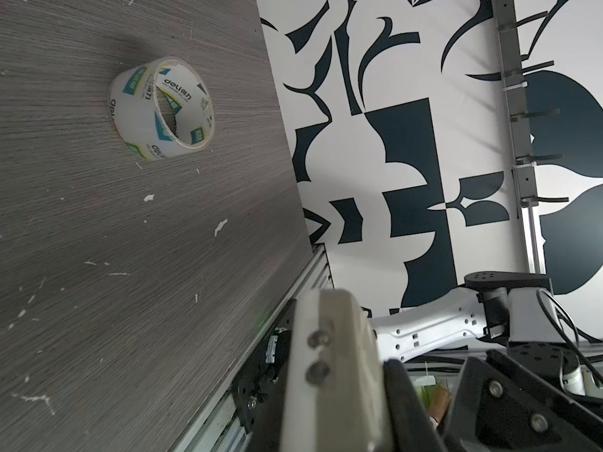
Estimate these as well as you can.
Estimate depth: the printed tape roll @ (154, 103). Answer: 286 millimeters
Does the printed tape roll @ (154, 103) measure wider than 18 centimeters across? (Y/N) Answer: N
